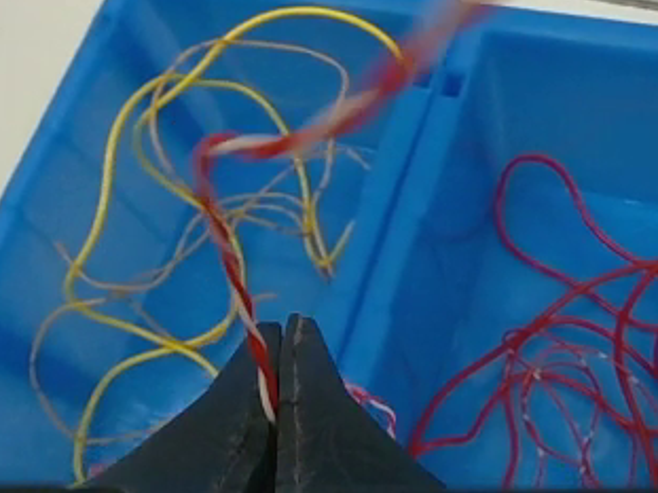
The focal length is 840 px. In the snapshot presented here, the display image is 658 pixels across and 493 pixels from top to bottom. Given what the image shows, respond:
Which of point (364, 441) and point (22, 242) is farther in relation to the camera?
point (22, 242)

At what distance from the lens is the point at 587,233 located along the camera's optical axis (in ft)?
1.23

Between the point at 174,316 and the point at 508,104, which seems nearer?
the point at 508,104

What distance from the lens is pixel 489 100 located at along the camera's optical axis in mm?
330

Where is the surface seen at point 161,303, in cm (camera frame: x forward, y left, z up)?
(40.2, 8.1, -2.7)

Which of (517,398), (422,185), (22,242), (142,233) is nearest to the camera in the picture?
(422,185)

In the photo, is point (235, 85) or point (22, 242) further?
point (235, 85)

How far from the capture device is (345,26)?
0.33 m

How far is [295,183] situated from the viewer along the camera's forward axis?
0.41 m

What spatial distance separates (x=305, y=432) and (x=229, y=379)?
23 millimetres

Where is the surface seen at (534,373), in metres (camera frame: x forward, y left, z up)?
(0.355, -0.086, -0.053)

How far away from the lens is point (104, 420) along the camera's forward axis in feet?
1.26

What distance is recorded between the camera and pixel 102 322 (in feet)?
1.23

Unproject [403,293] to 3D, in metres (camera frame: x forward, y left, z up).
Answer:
(0.279, -0.024, -0.015)

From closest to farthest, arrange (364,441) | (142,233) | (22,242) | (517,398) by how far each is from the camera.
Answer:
(364,441) → (22,242) → (517,398) → (142,233)

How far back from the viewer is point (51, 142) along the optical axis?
32.7 cm

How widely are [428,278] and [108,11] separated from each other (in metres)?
0.18

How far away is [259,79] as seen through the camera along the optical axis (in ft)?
1.24

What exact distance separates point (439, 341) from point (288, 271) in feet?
0.29

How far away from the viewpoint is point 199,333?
15.44 inches

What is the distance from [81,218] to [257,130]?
0.11 m

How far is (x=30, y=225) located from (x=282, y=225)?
0.12 metres

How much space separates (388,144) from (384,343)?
0.233 feet
